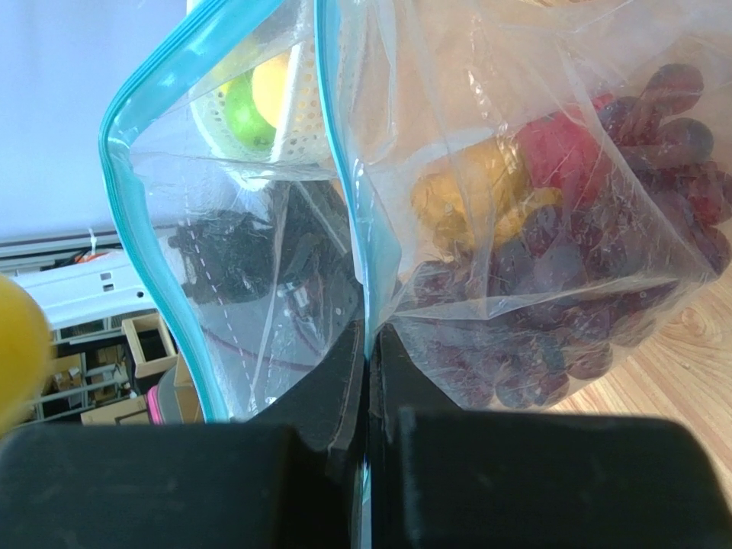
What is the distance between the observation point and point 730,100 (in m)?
0.228

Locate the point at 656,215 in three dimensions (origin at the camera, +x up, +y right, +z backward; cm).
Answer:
(3.0, 14.7, -24.6)

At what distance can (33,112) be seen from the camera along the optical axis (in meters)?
0.600

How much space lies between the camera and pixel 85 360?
4.194 m

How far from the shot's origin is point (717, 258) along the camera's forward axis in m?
0.243

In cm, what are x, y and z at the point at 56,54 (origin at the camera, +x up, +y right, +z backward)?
(25.7, -36.1, -56.8)

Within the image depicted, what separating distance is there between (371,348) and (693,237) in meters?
0.210

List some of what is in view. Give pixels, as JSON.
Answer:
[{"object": "red fruit", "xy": [567, 149]}, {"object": "blue zipper", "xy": [344, 171]}]

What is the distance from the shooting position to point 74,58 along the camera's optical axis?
581 millimetres

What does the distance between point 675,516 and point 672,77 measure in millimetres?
276

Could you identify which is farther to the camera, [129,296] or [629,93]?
[129,296]

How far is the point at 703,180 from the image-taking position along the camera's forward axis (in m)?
0.240

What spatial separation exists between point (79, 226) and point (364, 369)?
776 mm

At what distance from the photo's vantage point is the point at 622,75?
9.89 inches

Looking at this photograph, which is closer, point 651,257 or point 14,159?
point 651,257

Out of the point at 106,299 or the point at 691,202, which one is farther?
the point at 106,299

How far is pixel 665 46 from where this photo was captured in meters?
0.242
